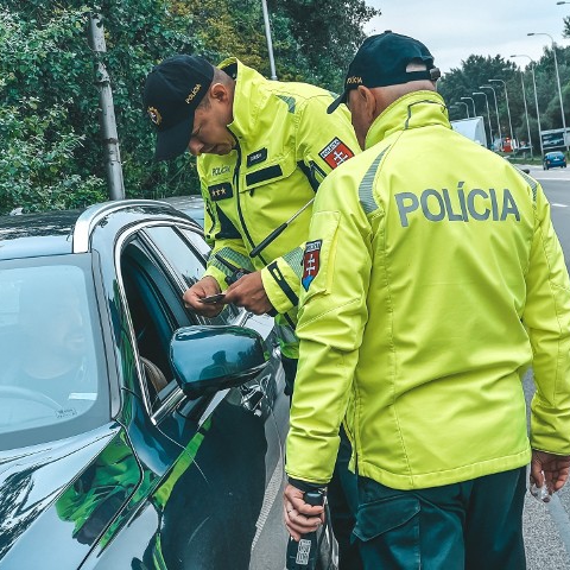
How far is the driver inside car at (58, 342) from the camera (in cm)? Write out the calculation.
Opposite edges: (46, 276), (63, 408)
Actual span ~ 35.2 cm
Span in the image = sqrt((63 - 46)**2 + (408 - 276)**2) = 133 px
Focal length ~ 1060 px
Depth = focal length * actual span / span in the image = 1060 * 35.2 / 133 = 280.5 cm
